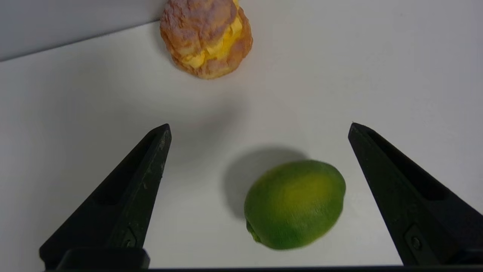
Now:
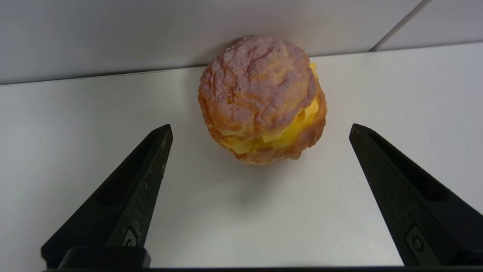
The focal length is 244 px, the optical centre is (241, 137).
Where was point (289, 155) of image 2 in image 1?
[230, 62]
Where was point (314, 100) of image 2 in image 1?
[237, 19]
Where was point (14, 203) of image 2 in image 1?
[38, 146]
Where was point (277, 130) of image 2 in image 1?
[215, 41]
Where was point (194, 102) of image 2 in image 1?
[160, 47]
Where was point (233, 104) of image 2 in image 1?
[182, 28]
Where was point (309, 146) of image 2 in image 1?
[243, 55]
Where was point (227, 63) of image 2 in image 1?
[173, 2]
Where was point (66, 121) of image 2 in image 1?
[65, 78]
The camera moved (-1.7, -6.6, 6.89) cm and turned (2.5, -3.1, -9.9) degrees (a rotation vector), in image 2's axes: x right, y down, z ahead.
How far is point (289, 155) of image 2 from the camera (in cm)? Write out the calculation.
Match in image 1: (230, 62)
Lens distortion: small
Corrected for the turn = (230, 62) rotated by (-2.5, 3.1, 9.9) degrees = (255, 74)
Parallax in y = 74 - 155 = -81 px
Pixels from centre = 74 - 137 = -63 px
Depth = (focal length × move down - pixels from centre × move ahead) / parallax = (244 × (-6.6) - (-63) × 6.89) / (-81) = (-1610.4 - (-434.07)) / (-81) = -1176.33 / (-81) = 14.5 cm
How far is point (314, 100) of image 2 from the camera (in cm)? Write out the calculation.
Match in image 1: (237, 19)
Lens distortion: small
Corrected for the turn = (237, 19) rotated by (-2.5, 3.1, 9.9) degrees = (269, 34)
Parallax in y = 34 - 100 = -66 px
Pixels from centre = 34 - 137 = -103 px
Depth = (focal length × move down - pixels from centre × move ahead) / parallax = (244 × (-6.6) - (-103) × 6.89) / (-66) = (-1610.4 - (-709.67)) / (-66) = -900.73 / (-66) = 13.6 cm
